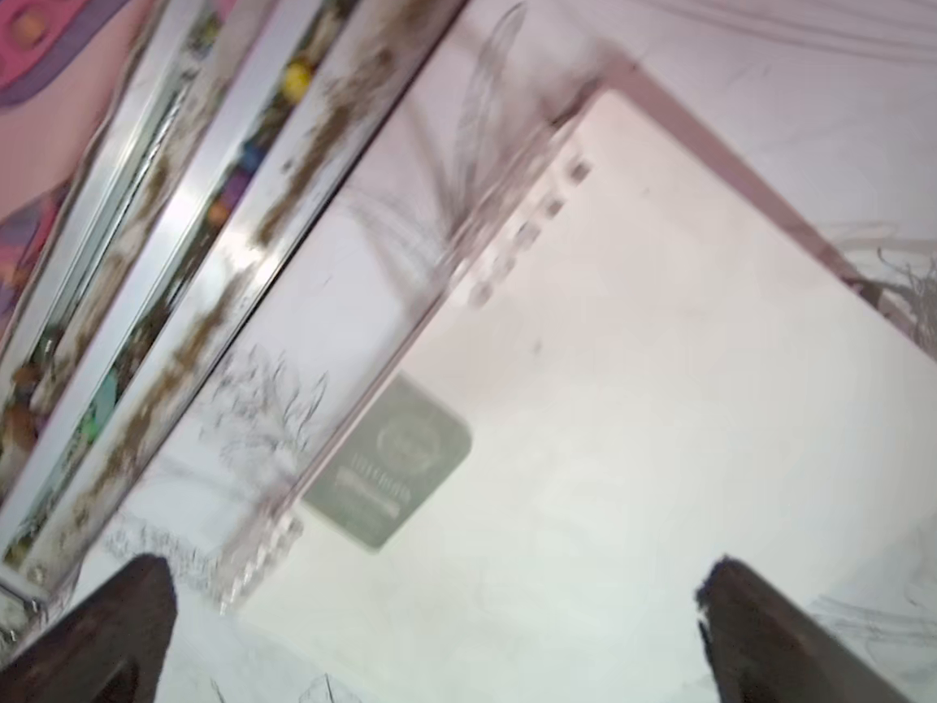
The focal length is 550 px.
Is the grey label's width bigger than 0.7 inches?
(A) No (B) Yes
B
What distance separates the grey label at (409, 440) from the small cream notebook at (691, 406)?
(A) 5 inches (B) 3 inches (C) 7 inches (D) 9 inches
B
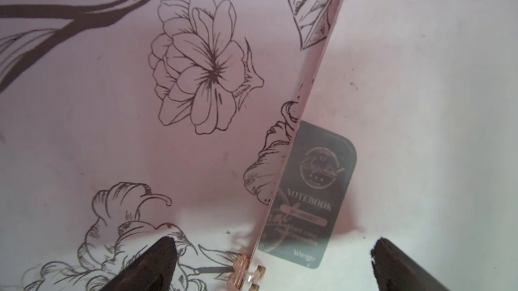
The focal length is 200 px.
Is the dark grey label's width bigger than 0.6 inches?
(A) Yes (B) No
A
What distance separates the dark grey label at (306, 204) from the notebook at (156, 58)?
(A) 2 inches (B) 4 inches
B
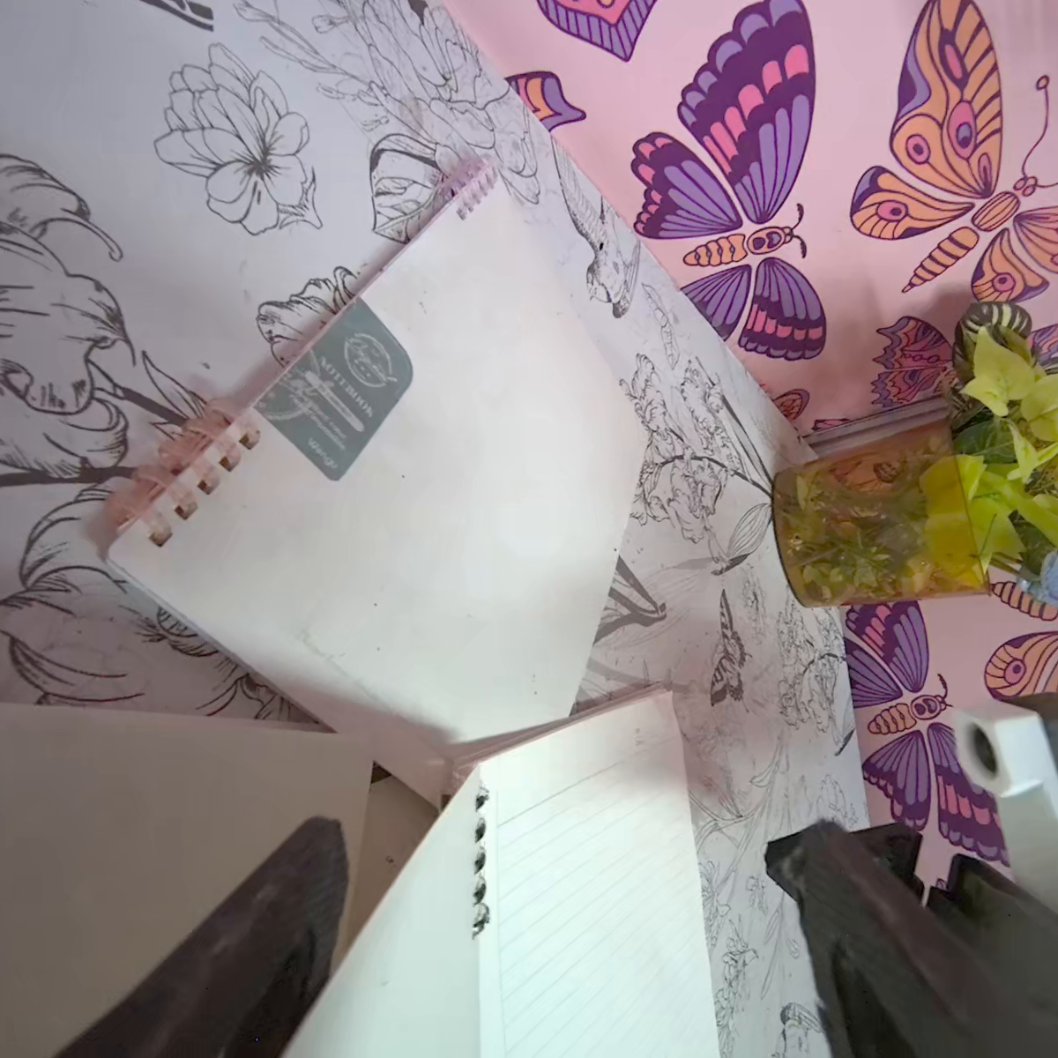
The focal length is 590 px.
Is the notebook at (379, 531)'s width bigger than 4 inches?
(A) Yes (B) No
A
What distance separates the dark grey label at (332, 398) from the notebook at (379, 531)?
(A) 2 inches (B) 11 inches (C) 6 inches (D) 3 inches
A
